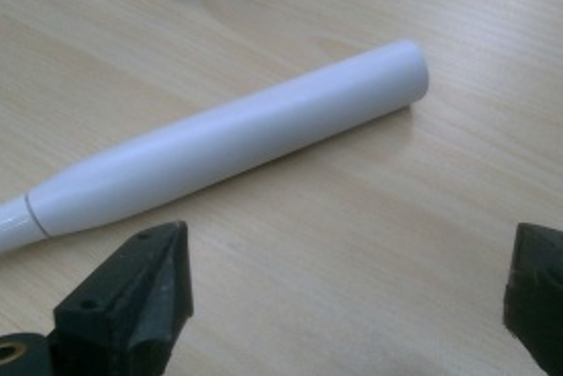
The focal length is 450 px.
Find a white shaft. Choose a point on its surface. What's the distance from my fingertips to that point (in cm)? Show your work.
Where the fingertips would meet: at (342, 242), depth: about 11.2 cm
White shaft: at (217, 144), depth: about 15.6 cm
Ahead = object depth - fingertip depth = 15.6 - 11.2 = 4.4 cm
Right of the fingertips: about -4.1 cm
Down from the fingertips: about -3.2 cm
Distance = sqrt(ahead^2 + right^2 + down^2) = sqrt(4.4^2 + (-4.1)^2 + (-3.2)^2) = 6.8 cm
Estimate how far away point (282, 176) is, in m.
0.172
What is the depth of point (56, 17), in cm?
22.0
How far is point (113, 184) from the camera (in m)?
0.148
